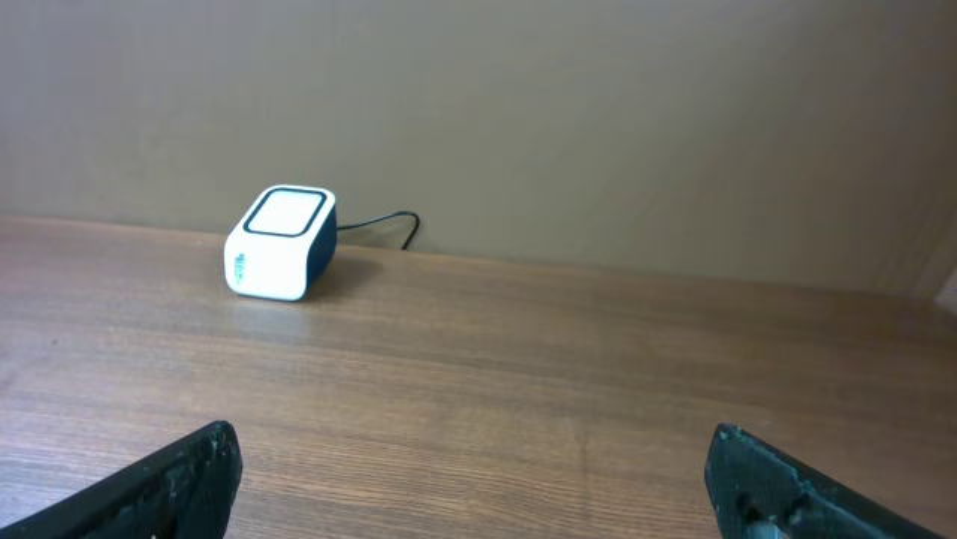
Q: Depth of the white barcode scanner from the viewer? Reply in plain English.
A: About 49 cm.
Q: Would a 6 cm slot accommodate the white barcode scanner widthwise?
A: no
